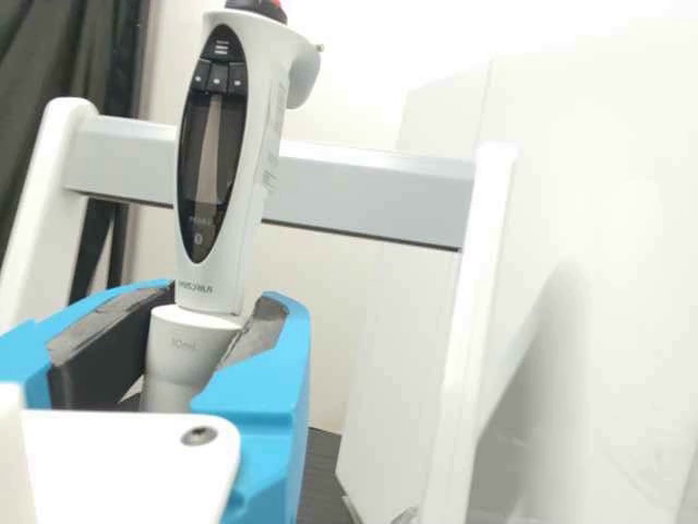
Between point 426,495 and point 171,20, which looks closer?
point 426,495

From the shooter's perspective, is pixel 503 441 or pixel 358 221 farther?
pixel 503 441

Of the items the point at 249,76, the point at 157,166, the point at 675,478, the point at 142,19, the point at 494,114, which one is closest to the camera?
the point at 249,76

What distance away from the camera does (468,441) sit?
0.23 m

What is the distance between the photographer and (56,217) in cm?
29.8

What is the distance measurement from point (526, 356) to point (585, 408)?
2.00 inches

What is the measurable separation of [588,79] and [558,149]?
0.139 feet

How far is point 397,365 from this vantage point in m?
0.45

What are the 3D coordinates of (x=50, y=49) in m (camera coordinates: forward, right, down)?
(0.855, -0.539, -0.378)

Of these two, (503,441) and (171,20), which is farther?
(171,20)

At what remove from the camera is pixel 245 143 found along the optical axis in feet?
0.38

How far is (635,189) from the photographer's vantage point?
0.25 metres

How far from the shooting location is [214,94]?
0.11 meters

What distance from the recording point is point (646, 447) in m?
0.23

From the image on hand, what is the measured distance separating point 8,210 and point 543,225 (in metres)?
0.98

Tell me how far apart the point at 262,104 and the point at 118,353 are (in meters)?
0.07

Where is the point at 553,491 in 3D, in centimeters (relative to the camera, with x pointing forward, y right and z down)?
(27.5, 11.4, 13.2)

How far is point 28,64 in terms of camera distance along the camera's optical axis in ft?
2.80

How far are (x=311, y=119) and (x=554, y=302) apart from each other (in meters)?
0.70

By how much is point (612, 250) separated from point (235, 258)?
21.8cm

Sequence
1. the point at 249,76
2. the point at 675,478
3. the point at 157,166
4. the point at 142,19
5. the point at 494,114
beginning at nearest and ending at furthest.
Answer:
the point at 249,76, the point at 675,478, the point at 157,166, the point at 494,114, the point at 142,19

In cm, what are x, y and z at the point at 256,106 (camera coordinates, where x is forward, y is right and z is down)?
(11.4, -2.3, -3.7)

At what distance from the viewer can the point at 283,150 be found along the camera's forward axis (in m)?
0.28
